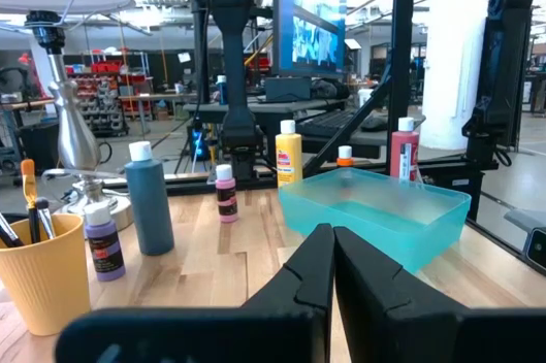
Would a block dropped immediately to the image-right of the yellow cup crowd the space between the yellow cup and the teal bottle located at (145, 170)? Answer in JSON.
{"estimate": "yes"}
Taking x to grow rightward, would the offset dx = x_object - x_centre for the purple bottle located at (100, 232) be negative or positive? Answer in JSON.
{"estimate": "negative"}
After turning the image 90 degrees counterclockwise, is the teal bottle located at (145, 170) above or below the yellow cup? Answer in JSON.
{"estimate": "above"}
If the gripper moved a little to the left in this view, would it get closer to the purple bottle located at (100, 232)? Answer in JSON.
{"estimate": "yes"}
